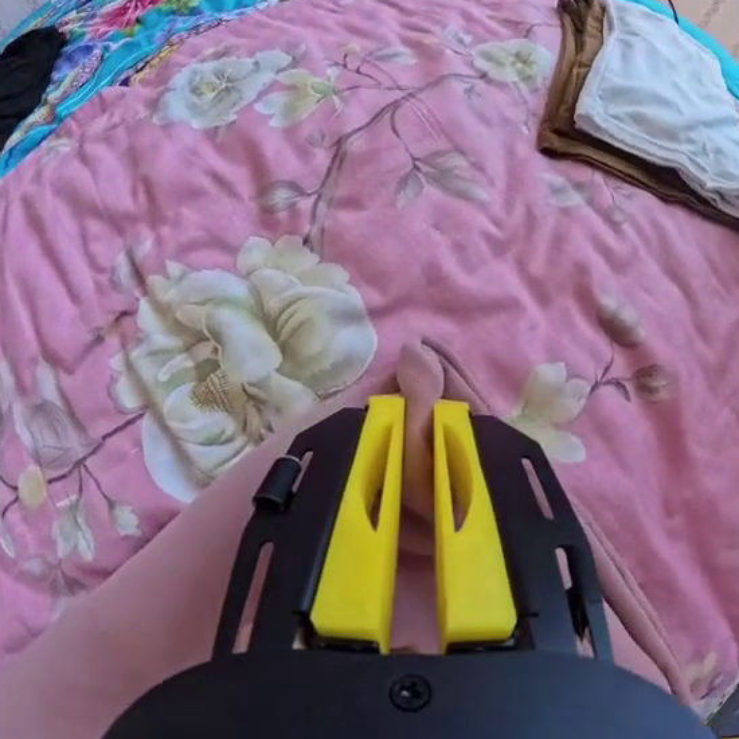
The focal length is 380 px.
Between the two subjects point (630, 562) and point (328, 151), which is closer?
point (630, 562)

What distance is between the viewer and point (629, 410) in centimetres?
18.5

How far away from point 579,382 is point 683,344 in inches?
3.50

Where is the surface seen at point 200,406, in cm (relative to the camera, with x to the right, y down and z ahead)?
(-9.8, 2.0, 20.8)

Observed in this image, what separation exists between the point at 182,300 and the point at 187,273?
1.9 centimetres

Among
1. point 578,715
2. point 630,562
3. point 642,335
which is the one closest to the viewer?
point 578,715

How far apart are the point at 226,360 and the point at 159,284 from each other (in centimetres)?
7.6

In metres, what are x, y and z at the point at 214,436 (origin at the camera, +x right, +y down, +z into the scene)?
(-0.088, 0.036, 0.204)

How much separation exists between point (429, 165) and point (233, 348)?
173 millimetres

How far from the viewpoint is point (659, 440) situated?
0.586 feet

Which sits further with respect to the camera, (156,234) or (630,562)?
(156,234)

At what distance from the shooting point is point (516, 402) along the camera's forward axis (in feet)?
0.63

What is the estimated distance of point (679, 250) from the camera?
0.712ft

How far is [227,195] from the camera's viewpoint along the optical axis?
0.782 ft

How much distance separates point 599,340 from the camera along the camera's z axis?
0.655 ft

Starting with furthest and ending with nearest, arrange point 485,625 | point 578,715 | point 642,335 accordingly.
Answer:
point 642,335, point 485,625, point 578,715

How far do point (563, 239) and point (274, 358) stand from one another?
0.20m

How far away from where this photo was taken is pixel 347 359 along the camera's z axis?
0.21 meters

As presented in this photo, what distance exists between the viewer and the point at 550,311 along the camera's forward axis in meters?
0.21

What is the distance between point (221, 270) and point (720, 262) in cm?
37.6

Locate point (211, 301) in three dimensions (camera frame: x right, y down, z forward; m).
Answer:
(-0.097, -0.042, 0.223)

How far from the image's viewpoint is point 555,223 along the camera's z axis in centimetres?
22.6

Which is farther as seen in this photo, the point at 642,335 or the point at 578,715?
the point at 642,335
